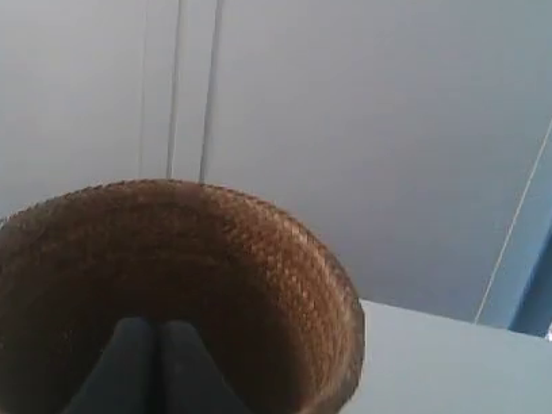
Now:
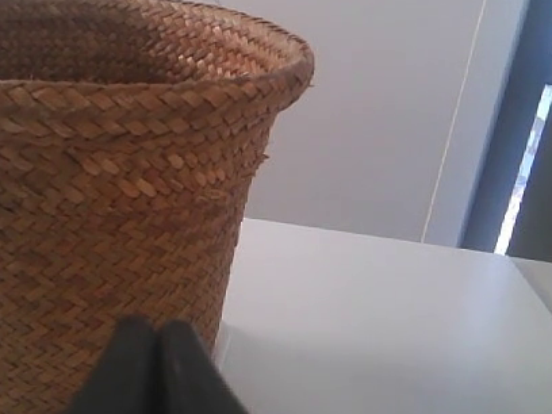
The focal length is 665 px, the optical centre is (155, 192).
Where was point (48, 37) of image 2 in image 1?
[137, 219]
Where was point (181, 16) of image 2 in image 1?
[255, 215]
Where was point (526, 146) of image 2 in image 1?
out of view
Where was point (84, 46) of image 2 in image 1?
[168, 225]
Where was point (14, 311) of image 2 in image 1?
out of view
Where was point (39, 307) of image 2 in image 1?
out of view
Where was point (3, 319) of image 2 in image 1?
out of view
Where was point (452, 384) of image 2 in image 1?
out of view
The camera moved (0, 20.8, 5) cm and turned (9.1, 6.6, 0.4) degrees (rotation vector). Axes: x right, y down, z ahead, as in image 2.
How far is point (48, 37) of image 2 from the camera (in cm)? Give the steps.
In image 1: (137, 219)
Lens distortion: small
Without the rotation = (137, 219) rotated by (-9.1, -6.6, -0.4) degrees = (59, 328)
Disparity in y = 328 − 37 = 291 px
Pixels from centre = 328 − 192 = 136 px
Depth = (focal length × move down − pixels from centre × move ahead) / disparity = (665 × 20.8 − 136 × 5) / 291 = (13832 − 680) / 291 = 13152 / 291 = 45.2 cm
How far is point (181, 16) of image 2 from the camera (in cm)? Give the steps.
In image 1: (255, 215)
Lens distortion: small
Without the rotation = (255, 215) rotated by (-9.1, -6.6, -0.4) degrees = (179, 321)
Disparity in y = 321 − 16 = 305 px
Pixels from centre = 321 − 192 = 129 px
Depth = (focal length × move down − pixels from centre × move ahead) / disparity = (665 × 20.8 − 129 × 5) / 305 = (13832 − 645) / 305 = 13187 / 305 = 43.2 cm
